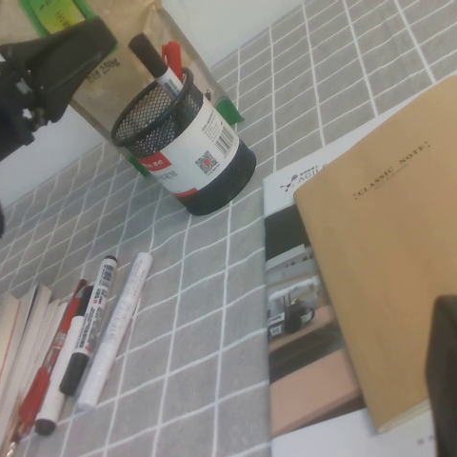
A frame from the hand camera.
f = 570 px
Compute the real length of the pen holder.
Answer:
approx. 12.0 centimetres
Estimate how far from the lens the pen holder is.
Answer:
approx. 47.1 centimetres
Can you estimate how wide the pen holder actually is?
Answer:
approx. 7.6 centimetres
